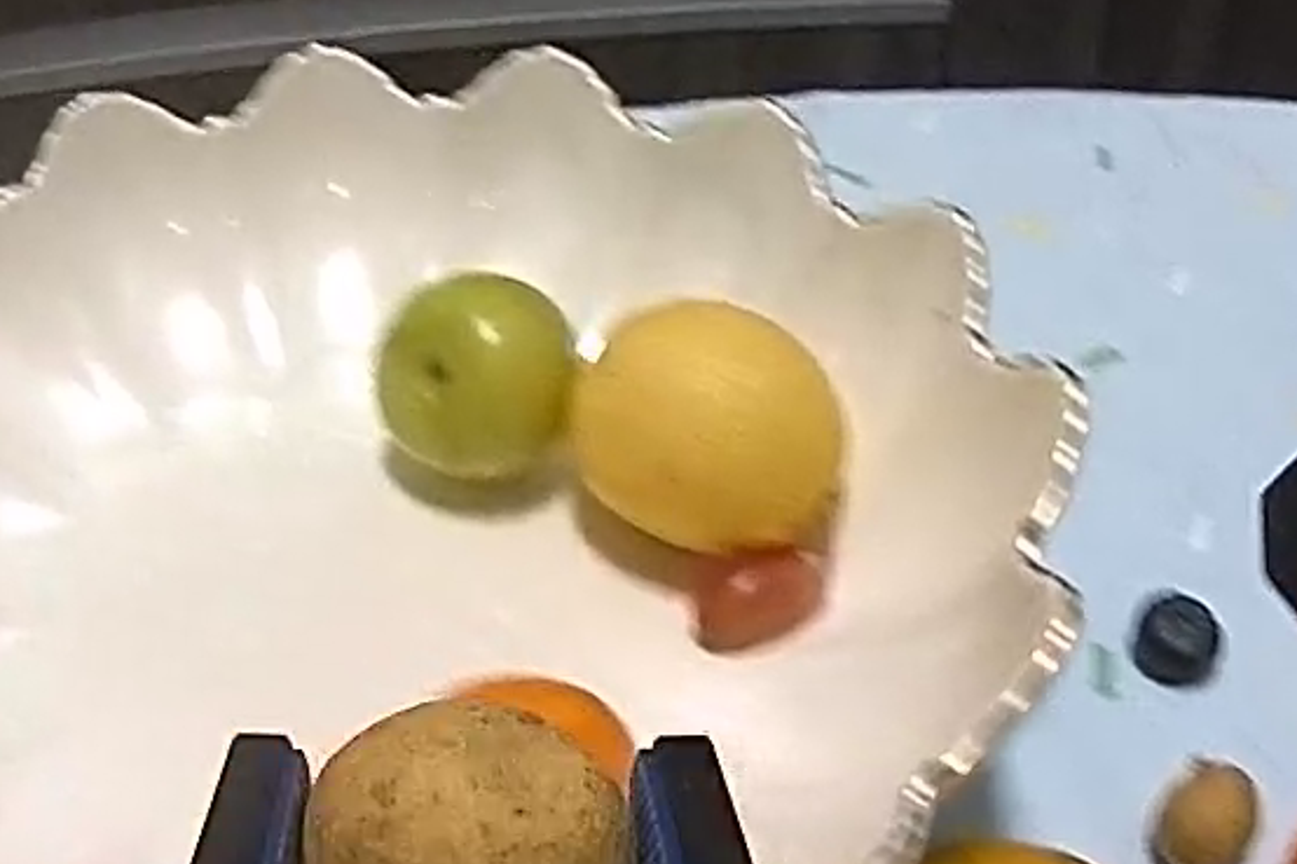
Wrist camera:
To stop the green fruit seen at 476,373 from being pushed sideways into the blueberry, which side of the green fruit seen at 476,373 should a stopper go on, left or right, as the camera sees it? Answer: right
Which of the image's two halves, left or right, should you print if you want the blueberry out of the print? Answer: left
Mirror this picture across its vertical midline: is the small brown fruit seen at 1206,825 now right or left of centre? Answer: left
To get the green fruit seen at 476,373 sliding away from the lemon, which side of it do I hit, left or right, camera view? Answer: right
